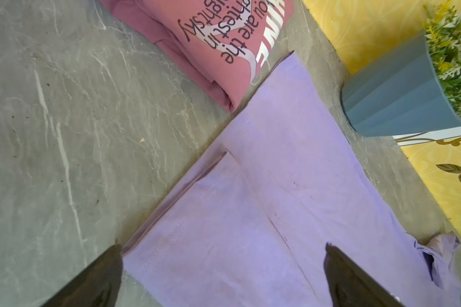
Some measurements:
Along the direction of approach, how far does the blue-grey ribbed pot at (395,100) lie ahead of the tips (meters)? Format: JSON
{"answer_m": 0.22}

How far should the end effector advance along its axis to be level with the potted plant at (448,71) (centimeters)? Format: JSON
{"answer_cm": 20}

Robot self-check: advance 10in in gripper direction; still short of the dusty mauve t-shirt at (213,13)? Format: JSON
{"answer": false}

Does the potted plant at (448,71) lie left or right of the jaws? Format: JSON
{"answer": "right"}

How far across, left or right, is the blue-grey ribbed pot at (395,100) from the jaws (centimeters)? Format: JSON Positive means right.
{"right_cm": 24}

